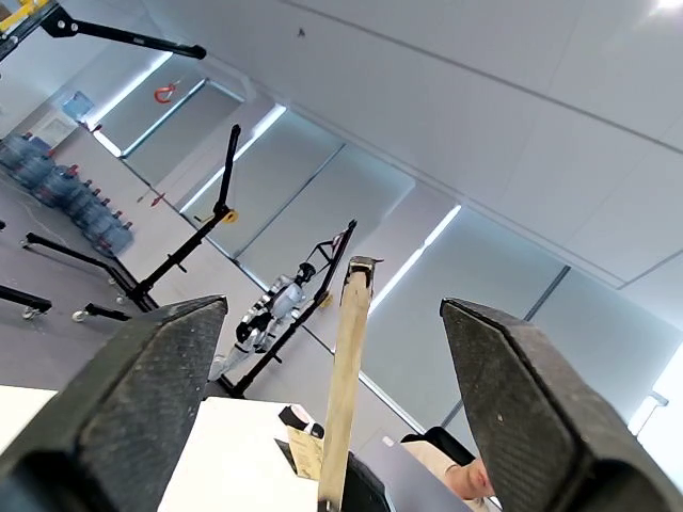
> Depth-wise, which is further back, point (492, 86) or point (471, 318)? Reply in plain English.
Point (492, 86).
> How far off is point (646, 45) from whoever took this picture? Reply in plain English.
44.7 inches from the camera.
> Range to point (194, 366)? Reply in plain English.
Close to 3.2 inches.
> Say how much deeper point (449, 51) sits than point (158, 360). Reply in plain English.
It's 62.7 inches deeper.
> distance camera point (204, 366)
Reply in plain English.
Its depth is about 3.5 inches.
